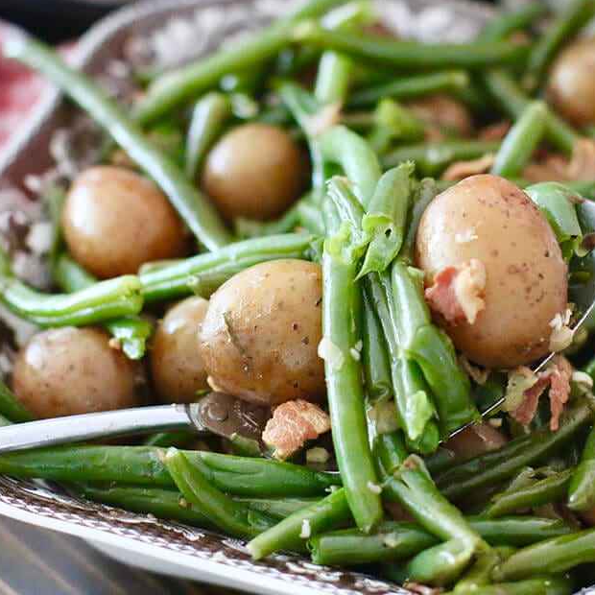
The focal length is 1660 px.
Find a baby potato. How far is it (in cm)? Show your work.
Position in the image: (491, 271)
Edge pixels: (466, 178), (519, 365)
Apparent size = sqrt((519 - 466)^2 + (365 - 178)^2) = 194 px
Real size ≈ 4.0 cm
Depth = focal length * real size / apparent size = 1660 * 4.0 / 194 = 34.2 cm
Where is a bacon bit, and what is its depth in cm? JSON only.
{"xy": [577, 165], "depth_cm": 43.2}
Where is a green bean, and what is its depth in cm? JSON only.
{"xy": [155, 469], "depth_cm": 36.0}
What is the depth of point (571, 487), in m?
0.350
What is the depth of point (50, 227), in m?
0.436
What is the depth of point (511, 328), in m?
0.341
